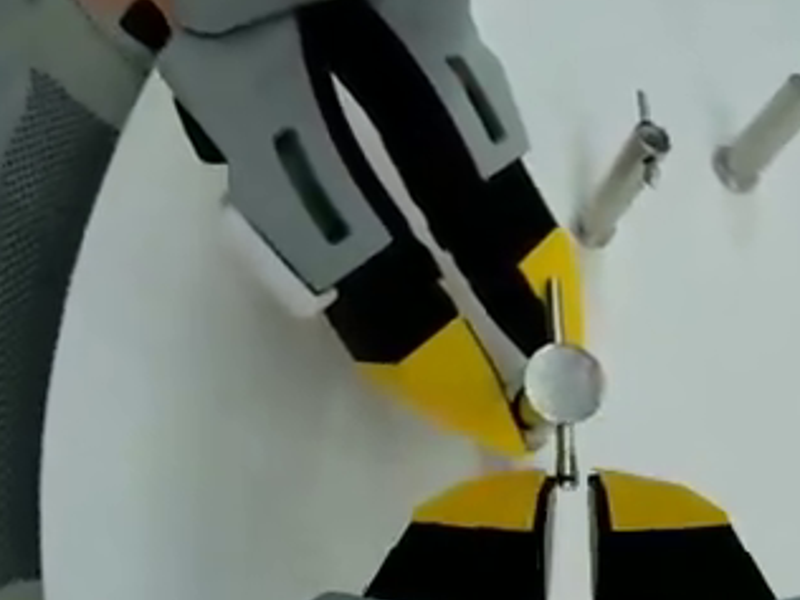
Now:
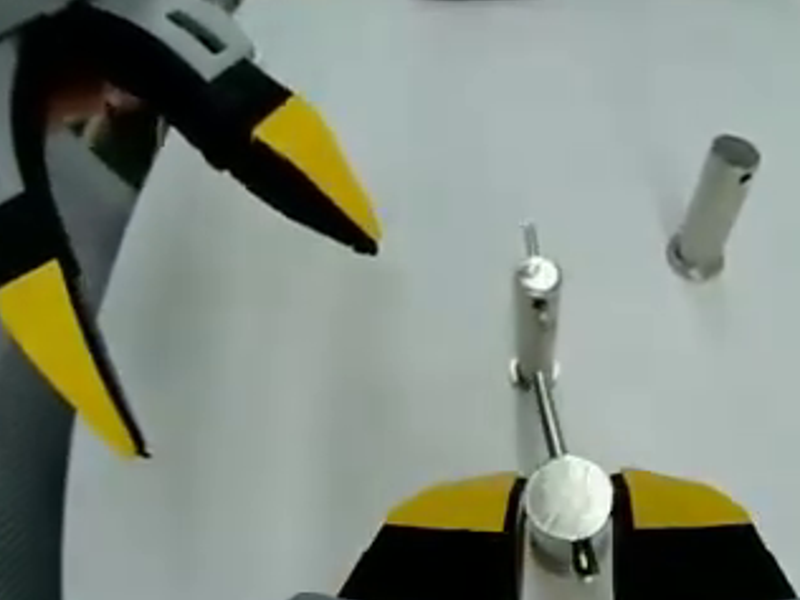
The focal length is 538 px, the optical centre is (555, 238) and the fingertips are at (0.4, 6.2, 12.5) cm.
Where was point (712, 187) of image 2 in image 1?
[775, 113]
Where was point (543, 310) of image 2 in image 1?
[650, 167]
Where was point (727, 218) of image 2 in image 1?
[774, 146]
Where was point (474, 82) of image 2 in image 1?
out of view
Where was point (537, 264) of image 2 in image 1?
[656, 128]
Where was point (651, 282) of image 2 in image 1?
[697, 178]
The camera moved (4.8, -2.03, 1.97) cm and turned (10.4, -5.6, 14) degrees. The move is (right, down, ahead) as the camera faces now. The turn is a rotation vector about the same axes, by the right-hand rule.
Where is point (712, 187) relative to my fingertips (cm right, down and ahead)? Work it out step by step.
Same point in image 1: (775, 113)
Lens distortion: too large to triangulate
Estimated depth ≈ 19.7 cm
Right of the camera ≈ 5.9 cm
Down from the camera ≈ -1.9 cm
From the fingertips = (right, down, depth) − fingertips = (5.9, -1.9, 19.7) − (0.4, 6.2, 12.5) = (5.5, -8.1, 7.2) cm
Would the fingertips close on that exact spot? no
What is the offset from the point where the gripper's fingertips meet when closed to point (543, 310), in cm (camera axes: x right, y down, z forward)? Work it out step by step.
Same point in image 1: (650, 167)
Lens distortion: small
Corrected for the turn = (650, 167) rotated by (-10.4, 5.6, -14) degrees = (695, 236)
Disparity in x = 695 − 543 = 152 px
Pixels from centre = 695 − 555 = 140 px
Depth = (focal length × move right − pixels from centre × move ahead) ÷ disparity = (538 × 4.8 − 140 × 1.97) ÷ 152 = (2582.4 − 275.8) ÷ 152 = 2306.6 ÷ 152 = 15.2 cm
Right of the camera = (x − centre x) × depth ÷ focal length = (543 − 555) × 15.2 ÷ 538 = -0.3 cm
Down from the camera = (y − centre y) × depth ÷ focal length = (310 − 238) × 15.2 ÷ 538 = 2.0 cm
From the fingertips = (right, down, depth) − fingertips = (-0.3, 2.0, 15.2) − (0.4, 6.2, 12.5) = (-0.7, -4.2, 2.7) cm
Would the fingertips close on that exact spot? no
